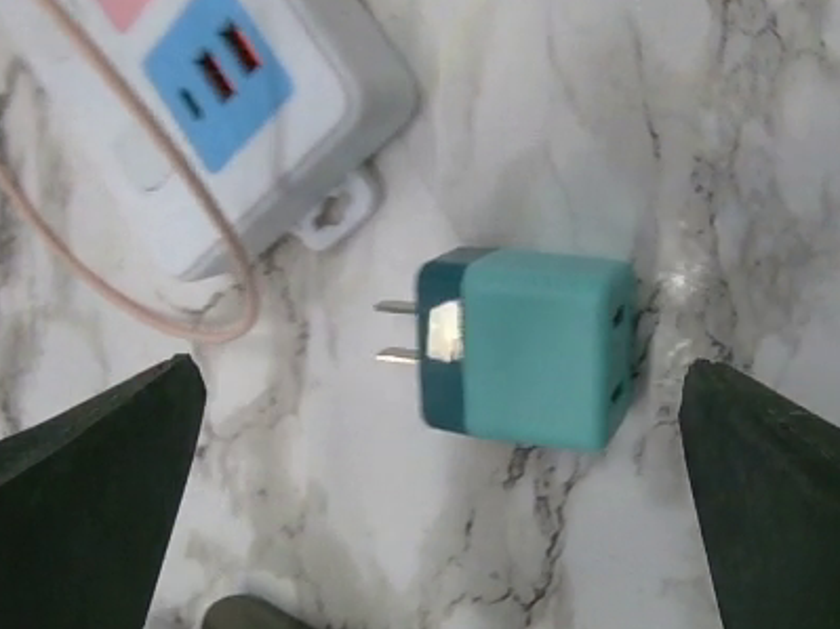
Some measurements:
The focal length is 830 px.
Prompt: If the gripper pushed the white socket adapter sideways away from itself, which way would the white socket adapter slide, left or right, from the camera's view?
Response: Left.

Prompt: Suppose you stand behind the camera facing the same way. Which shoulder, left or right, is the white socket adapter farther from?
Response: Right.

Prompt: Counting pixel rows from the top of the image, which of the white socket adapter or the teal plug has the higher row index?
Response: The teal plug.

